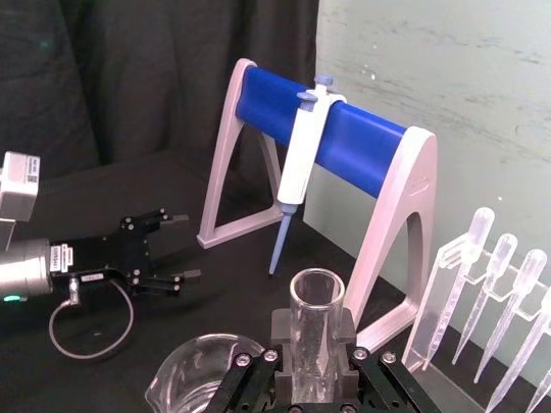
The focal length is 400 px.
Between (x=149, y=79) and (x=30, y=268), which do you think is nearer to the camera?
(x=30, y=268)

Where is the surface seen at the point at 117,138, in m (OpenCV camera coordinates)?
(-0.328, -0.142, 0.834)

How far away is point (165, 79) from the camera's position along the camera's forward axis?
81.8 centimetres

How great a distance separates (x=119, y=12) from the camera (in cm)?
71.5

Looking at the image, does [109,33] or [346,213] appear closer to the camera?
[109,33]

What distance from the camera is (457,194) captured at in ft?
2.527

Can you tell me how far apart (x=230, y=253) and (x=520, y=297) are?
40.4 cm

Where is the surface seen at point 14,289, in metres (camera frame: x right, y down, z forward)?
(-0.252, 0.080, 0.390)

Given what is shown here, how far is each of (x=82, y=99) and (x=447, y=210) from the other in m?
0.737

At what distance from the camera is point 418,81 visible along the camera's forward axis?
2.455 ft

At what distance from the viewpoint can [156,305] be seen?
522 mm

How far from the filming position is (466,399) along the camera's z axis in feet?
1.389

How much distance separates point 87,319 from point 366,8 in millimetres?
734

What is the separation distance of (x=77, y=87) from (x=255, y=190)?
37.4 centimetres

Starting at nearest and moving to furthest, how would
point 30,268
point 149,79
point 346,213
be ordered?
point 30,268 → point 149,79 → point 346,213

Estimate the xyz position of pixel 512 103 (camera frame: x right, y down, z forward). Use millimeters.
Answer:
(384, -167, 636)

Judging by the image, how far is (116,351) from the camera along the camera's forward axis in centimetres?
46.3

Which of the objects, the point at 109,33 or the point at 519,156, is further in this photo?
the point at 109,33

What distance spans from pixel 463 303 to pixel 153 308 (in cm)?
55.5

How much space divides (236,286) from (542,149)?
522 mm

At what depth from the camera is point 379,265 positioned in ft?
1.270

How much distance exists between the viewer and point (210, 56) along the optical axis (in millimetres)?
827

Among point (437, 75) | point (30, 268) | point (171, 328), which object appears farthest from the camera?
point (437, 75)
